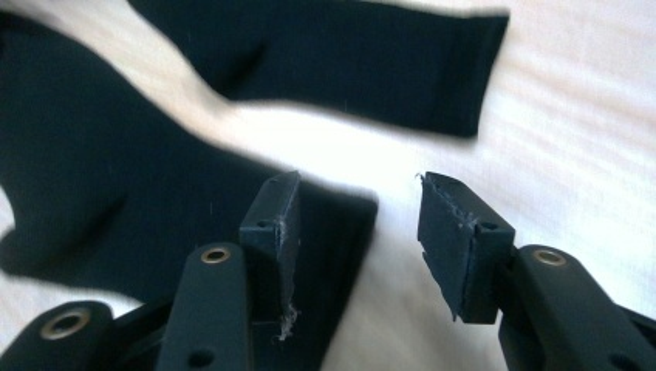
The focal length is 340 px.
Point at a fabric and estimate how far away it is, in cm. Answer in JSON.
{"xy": [389, 64], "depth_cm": 16.0}
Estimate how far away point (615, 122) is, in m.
0.139
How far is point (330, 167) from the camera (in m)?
0.147
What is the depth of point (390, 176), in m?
0.142
